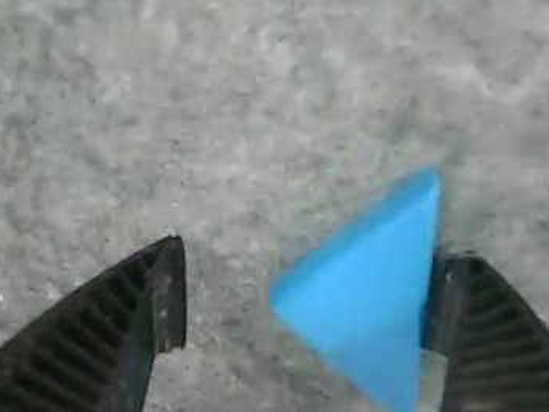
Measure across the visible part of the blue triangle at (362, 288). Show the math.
Physical size ≈ 2.5 cm
Edge pixels: (277, 278), (429, 296)
Size in the image = √((429 − 277)² + (296 − 278)²) = 153 px
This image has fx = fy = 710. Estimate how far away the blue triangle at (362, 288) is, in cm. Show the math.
Distance from the camera = focal length × physical size / size in the image = 710 × 2.5 / 153 = 11.6 cm
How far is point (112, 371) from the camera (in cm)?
9.5
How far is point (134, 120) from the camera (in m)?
0.115
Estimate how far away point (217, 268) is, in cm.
12.8
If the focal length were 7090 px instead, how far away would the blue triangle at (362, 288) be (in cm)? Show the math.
Distance from the camera = focal length × physical size / size in the image = 7090 × 2.5 / 153 = 115.8 cm
